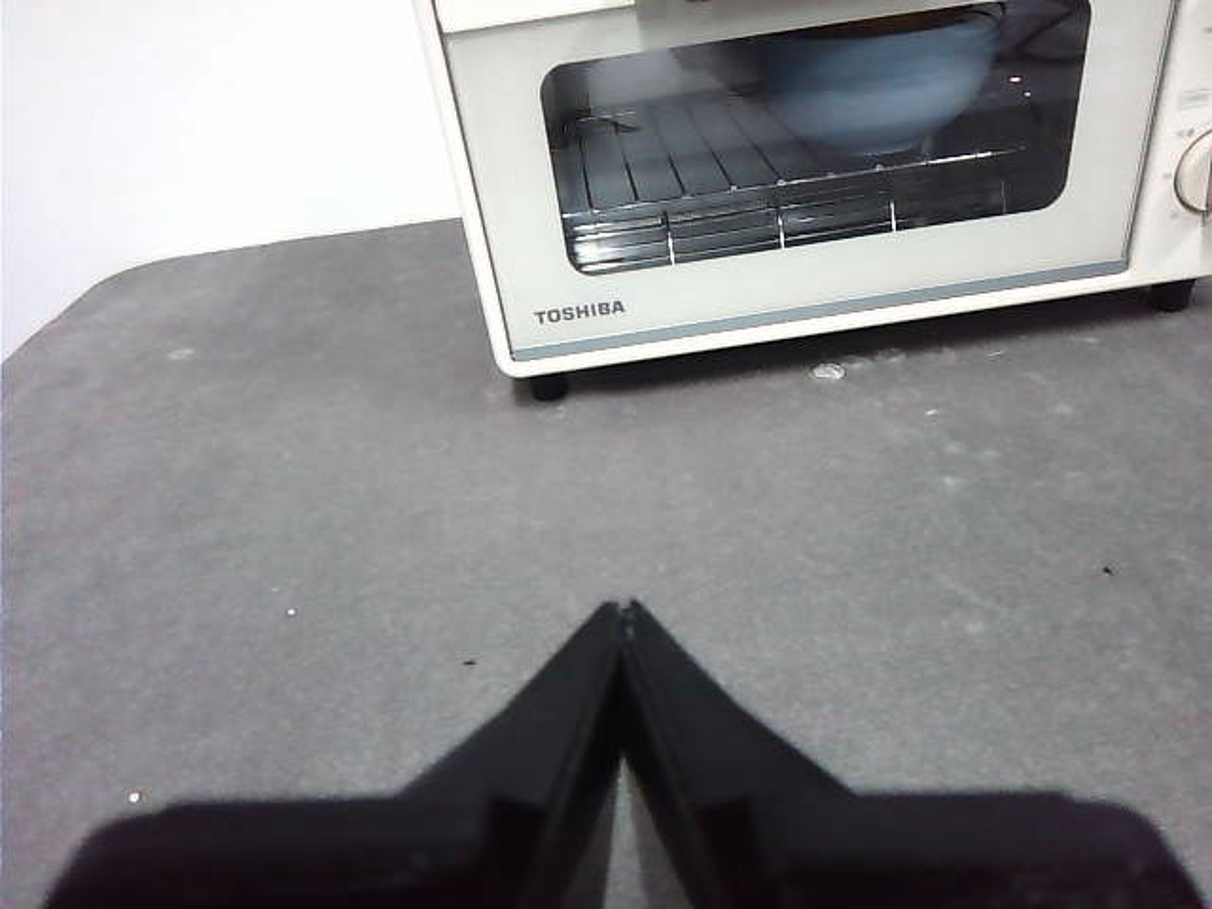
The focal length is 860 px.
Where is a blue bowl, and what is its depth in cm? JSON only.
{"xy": [873, 93], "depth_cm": 35.3}
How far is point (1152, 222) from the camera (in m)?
0.385
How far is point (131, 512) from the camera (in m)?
0.391
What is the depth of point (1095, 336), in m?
0.421
